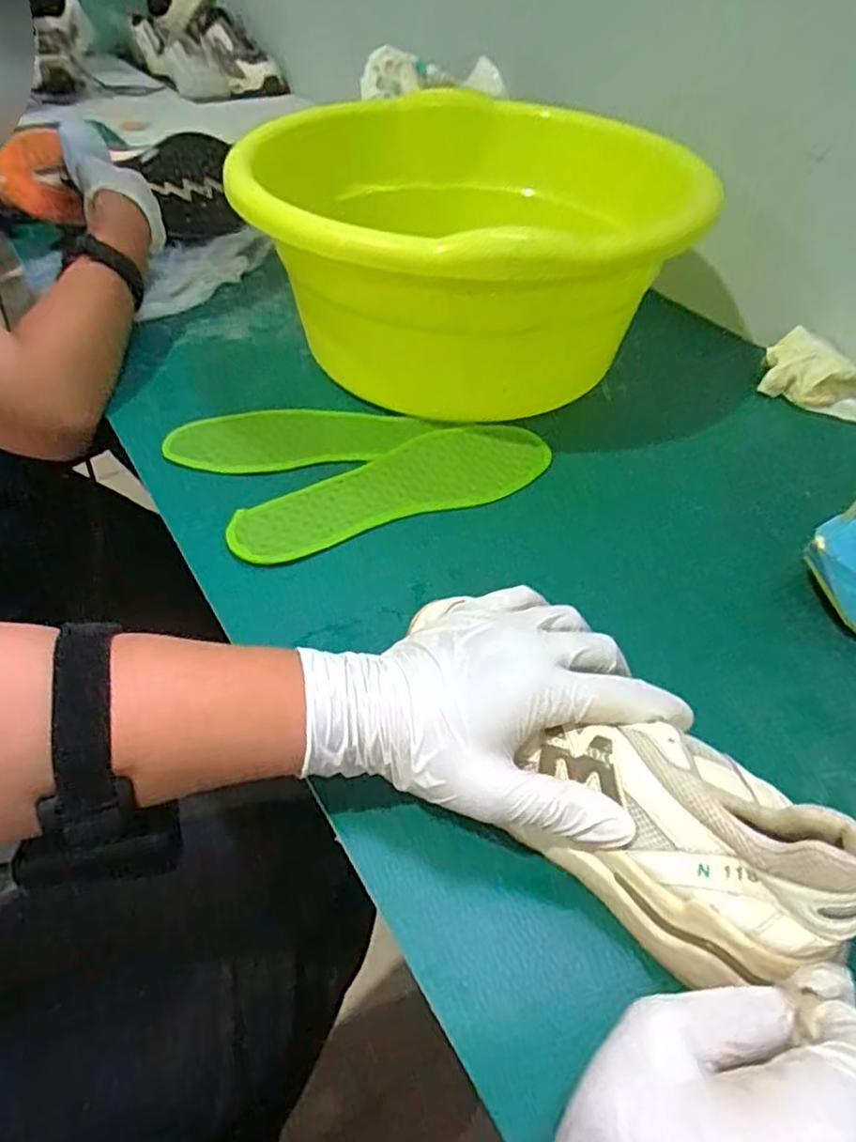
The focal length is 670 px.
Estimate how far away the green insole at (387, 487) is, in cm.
50.9
